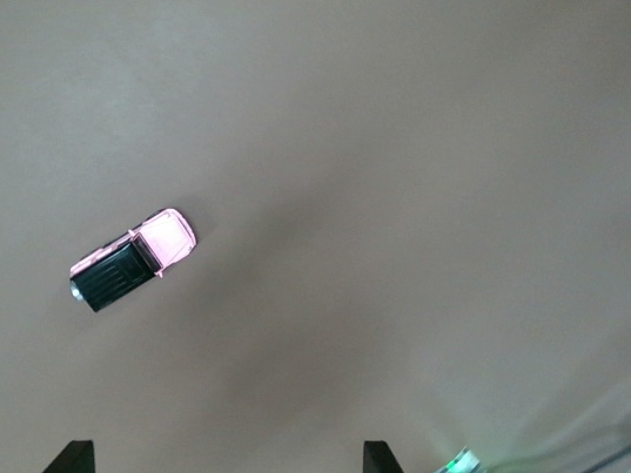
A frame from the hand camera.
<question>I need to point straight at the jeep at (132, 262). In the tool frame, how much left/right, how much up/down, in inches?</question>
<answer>It's 4 inches left and 2 inches up in the gripper's frame.</answer>
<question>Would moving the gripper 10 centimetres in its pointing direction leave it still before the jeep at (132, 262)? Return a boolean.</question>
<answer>True</answer>
